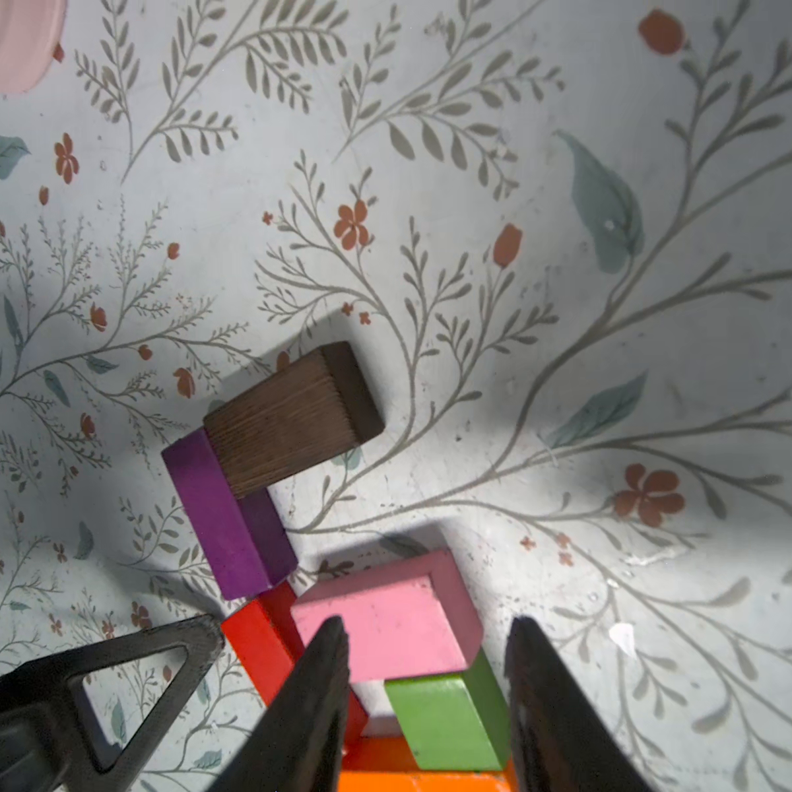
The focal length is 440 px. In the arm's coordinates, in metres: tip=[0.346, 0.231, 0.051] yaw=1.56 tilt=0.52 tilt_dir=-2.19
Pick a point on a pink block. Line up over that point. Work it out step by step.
Pink block: at (389, 631)
Spot straight below the gripper: (495, 548)
Error right in the image ≈ -0.027 m
Error up in the image ≈ -0.023 m
Image right, in the arm's axes = (cos(yaw), sin(yaw)) = (cos(1.56), sin(1.56)) = (0.011, 1.000)
Image up, in the arm's axes = (-sin(yaw), cos(yaw)) = (-1.000, 0.011)
Move = error right × image right + error up × image up = -0.027 × (0.011, 1.000) + (-0.023) × (-1.000, 0.011) = (0.023, -0.027) m
New position = tip + move = (0.346, 0.231) + (0.023, -0.027) = (0.369, 0.204) m
Distance to move = √(0.023² + (-0.027)²) = 0.035 m
Lined up before moving (within 0.02 m)? 0.035 ≥ 0.02, so no
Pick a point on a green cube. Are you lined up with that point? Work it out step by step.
Green cube: at (447, 713)
Spot straight below the gripper: (495, 548)
Error right in the image ≈ -0.010 m
Error up in the image ≈ -0.044 m
Image right, in the arm's axes = (cos(yaw), sin(yaw)) = (cos(1.56), sin(1.56)) = (0.011, 1.000)
Image up, in the arm's axes = (-sin(yaw), cos(yaw)) = (-1.000, 0.011)
Move = error right × image right + error up × image up = -0.010 × (0.011, 1.000) + (-0.044) × (-1.000, 0.011) = (0.044, -0.010) m
New position = tip + move = (0.346, 0.231) + (0.044, -0.010) = (0.390, 0.221) m
Distance to move = √(0.044² + (-0.010)²) = 0.045 m
Lined up (within 0.02 m)? 0.045 ≥ 0.02, so no
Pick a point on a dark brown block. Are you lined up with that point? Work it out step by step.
Dark brown block: at (292, 418)
Spot straight below the gripper: (495, 548)
Error right in the image ≈ -0.059 m
Error up in the image ≈ 0.035 m
Image right, in the arm's axes = (cos(yaw), sin(yaw)) = (cos(1.56), sin(1.56)) = (0.011, 1.000)
Image up, in the arm's axes = (-sin(yaw), cos(yaw)) = (-1.000, 0.011)
Move = error right × image right + error up × image up = -0.059 × (0.011, 1.000) + 0.035 × (-1.000, 0.011) = (-0.036, -0.059) m
New position = tip + move = (0.346, 0.231) + (-0.036, -0.059) = (0.310, 0.172) m
Distance to move = √((-0.036)² + (-0.059)²) = 0.069 m
Lined up (within 0.02 m)? 0.069 ≥ 0.02, so no
